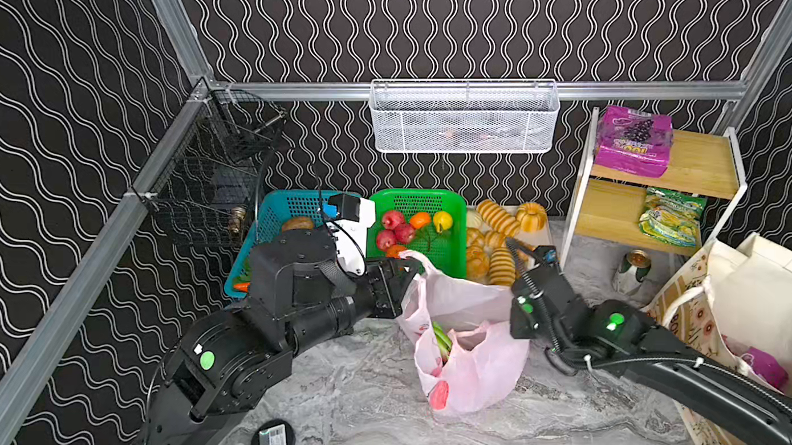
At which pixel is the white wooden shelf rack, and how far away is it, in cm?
(706, 165), 87.1 cm
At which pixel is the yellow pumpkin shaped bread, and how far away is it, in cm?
(531, 217), 117.9 cm
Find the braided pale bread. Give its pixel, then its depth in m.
(476, 239), 1.131 m
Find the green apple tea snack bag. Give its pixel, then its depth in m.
(672, 217), 0.974 m
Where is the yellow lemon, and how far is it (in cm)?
(442, 220), 115.9 cm
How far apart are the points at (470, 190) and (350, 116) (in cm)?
37.3
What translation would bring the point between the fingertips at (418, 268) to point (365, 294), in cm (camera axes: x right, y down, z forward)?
-5.2, 2.9, -9.8
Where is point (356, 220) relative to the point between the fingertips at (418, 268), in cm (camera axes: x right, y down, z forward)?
-6.4, -5.6, -8.4
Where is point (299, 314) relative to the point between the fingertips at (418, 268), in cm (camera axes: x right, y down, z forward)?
-10.0, 4.2, -17.0
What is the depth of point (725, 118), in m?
1.002
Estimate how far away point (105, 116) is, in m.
0.671
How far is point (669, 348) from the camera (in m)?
0.482
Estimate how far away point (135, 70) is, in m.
0.743
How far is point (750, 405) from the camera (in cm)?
43.4
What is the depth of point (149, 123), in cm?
77.7
